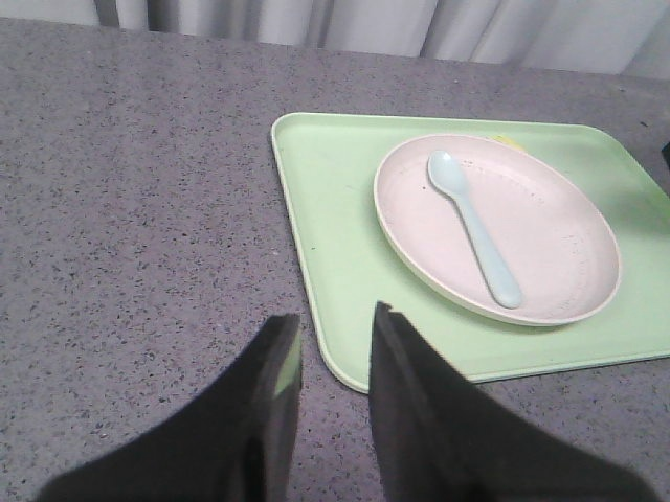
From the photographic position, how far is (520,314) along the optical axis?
36.3 centimetres

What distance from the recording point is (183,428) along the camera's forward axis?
70 mm

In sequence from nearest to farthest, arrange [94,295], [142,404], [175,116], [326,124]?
[142,404] → [94,295] → [175,116] → [326,124]

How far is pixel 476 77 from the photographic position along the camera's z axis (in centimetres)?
61.5

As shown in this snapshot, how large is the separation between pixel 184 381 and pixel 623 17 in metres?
0.674

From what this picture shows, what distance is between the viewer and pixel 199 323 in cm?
31.2

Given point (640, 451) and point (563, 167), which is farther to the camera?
point (563, 167)

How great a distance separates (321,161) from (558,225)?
0.683 feet

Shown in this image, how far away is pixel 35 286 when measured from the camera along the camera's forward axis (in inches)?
12.04

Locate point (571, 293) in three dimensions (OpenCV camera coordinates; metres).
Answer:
(0.177, 0.049, 0.388)

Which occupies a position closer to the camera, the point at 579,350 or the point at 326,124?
the point at 579,350

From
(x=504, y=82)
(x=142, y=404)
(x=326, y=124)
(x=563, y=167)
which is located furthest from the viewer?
(x=504, y=82)

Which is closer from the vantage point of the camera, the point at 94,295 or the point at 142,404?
the point at 142,404

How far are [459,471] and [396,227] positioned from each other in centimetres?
34.1

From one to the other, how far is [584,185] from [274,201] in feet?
1.017

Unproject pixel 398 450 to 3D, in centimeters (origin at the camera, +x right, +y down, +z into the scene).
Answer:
(1.1, 3.9, 9.0)

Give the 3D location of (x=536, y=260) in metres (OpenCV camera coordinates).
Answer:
(0.159, 0.026, 0.407)

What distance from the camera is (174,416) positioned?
0.073 meters

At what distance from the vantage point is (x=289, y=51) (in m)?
0.559

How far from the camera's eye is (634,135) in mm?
601

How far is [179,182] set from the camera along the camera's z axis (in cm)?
38.8

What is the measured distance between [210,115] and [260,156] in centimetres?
6.5

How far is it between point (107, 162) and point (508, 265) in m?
0.313
